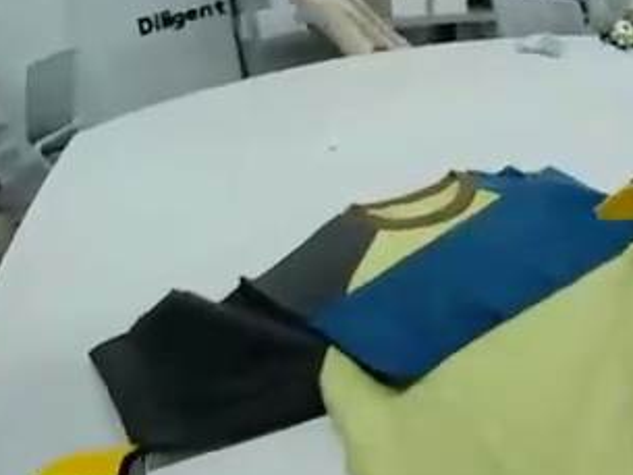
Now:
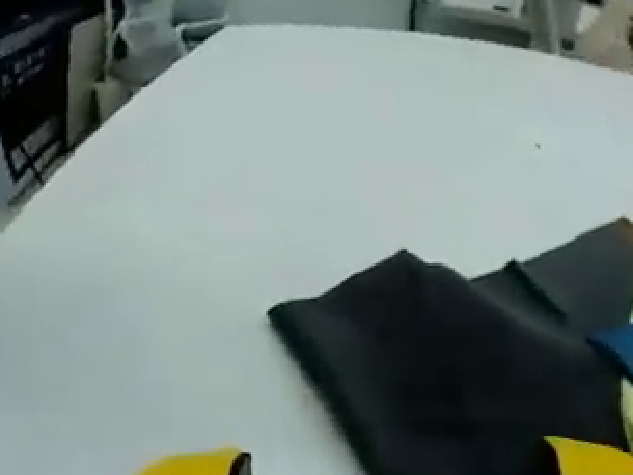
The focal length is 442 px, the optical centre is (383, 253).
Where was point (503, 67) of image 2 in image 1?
[310, 87]
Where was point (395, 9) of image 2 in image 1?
[224, 56]
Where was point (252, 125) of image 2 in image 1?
[114, 216]
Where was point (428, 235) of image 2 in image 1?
[247, 249]
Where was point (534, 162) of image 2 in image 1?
[330, 163]
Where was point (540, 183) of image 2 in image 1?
[334, 178]
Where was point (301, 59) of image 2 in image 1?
[141, 145]
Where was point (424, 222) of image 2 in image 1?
[244, 242]
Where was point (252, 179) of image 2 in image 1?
[122, 256]
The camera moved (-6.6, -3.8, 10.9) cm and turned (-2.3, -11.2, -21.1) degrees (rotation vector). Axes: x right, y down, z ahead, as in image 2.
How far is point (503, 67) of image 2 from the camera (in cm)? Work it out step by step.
Same point in image 1: (310, 87)
Lens distortion: too large to triangulate
Depth by eye ≈ 72.9 cm
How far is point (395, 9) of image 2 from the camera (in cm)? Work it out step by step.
Same point in image 1: (224, 56)
Lens distortion: too large to triangulate
Depth by eye ≈ 227.6 cm
